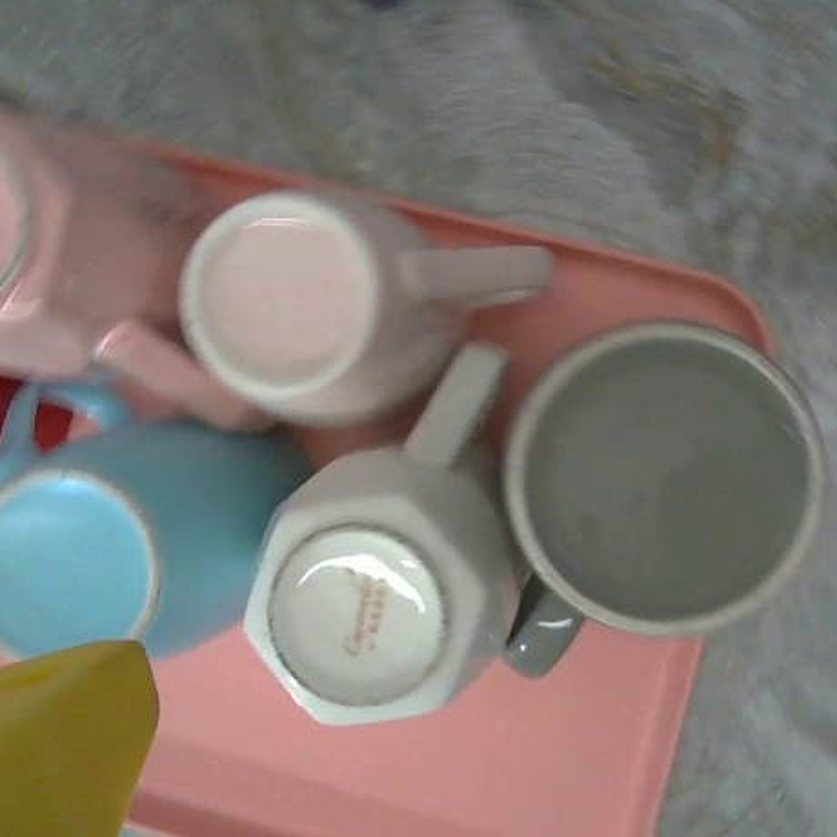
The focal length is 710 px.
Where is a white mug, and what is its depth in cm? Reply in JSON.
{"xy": [322, 308], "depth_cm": 18.5}
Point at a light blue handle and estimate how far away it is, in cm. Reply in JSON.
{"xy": [88, 399], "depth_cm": 26.9}
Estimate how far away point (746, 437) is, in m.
0.167
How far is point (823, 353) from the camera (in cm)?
27.9
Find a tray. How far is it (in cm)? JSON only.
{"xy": [564, 754], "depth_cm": 28.2}
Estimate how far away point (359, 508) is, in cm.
17.7
